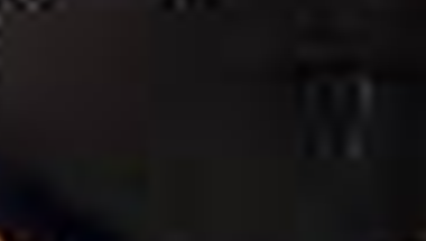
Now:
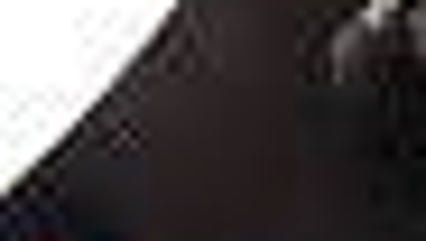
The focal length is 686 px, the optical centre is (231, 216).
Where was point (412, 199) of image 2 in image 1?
[333, 120]
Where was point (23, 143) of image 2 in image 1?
out of view
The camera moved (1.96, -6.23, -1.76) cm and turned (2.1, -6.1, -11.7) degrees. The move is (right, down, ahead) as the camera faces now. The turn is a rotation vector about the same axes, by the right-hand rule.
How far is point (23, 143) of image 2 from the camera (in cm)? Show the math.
In image 1: out of view, so can't triangulate
Depth by eye ≈ 34.5 cm
